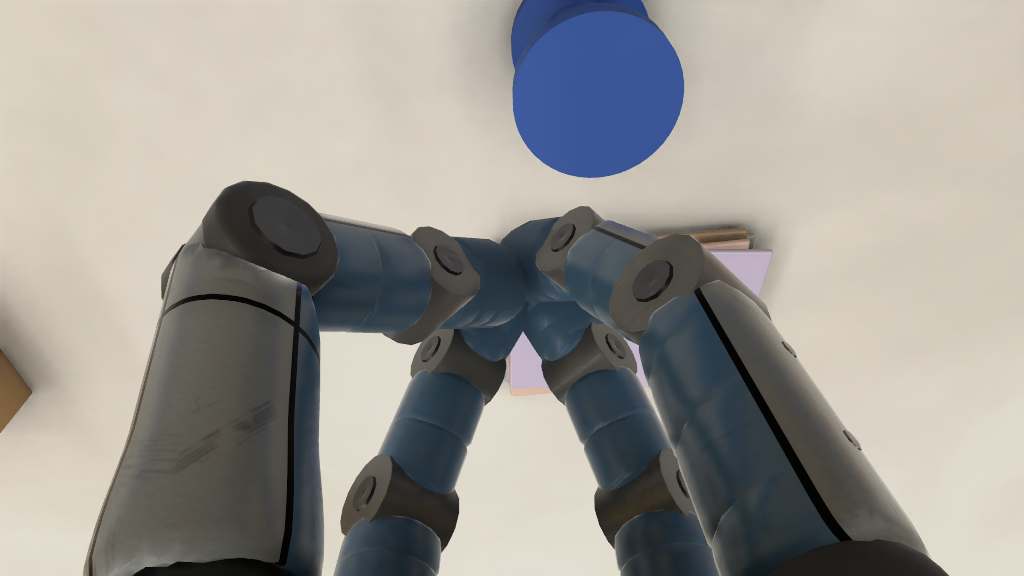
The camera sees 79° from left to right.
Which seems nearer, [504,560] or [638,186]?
[638,186]

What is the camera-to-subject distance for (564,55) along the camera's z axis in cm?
18.1

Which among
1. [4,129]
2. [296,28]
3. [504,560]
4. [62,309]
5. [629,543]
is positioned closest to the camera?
[629,543]

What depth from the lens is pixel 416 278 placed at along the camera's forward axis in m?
0.09

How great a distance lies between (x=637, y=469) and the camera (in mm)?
105

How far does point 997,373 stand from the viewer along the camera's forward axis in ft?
1.16

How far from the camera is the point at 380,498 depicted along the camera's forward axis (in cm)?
10.0

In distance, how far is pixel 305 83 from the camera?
247 millimetres

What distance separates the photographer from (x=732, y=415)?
57 millimetres

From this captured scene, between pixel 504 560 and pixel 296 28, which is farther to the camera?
pixel 504 560

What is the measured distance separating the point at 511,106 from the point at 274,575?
0.23m

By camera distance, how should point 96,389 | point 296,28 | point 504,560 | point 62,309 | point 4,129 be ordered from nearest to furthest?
point 296,28, point 4,129, point 62,309, point 96,389, point 504,560

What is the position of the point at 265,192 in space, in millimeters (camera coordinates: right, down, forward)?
(-29, -11, 72)

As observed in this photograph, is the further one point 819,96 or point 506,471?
point 506,471

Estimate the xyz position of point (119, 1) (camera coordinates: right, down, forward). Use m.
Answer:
(-0.144, -0.105, 0.227)

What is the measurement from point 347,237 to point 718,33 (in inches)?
8.15

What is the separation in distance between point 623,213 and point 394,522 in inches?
8.34

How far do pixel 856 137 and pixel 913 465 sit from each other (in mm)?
257

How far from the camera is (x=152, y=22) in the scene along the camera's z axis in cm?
23.2

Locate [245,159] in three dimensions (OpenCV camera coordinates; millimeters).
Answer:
(-114, -55, 267)

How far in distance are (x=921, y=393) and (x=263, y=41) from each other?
1.277 ft

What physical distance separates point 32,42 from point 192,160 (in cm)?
6.7

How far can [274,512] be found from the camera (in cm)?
4.8
